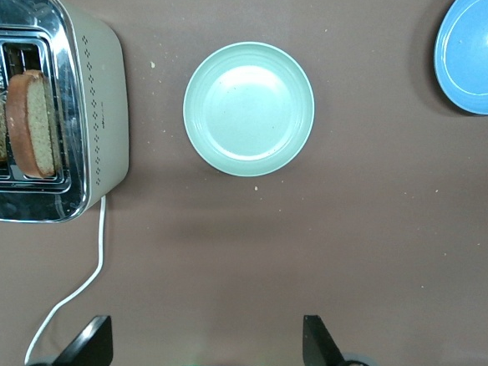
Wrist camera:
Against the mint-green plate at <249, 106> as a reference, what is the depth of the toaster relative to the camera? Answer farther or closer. closer
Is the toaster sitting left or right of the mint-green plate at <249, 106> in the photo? left
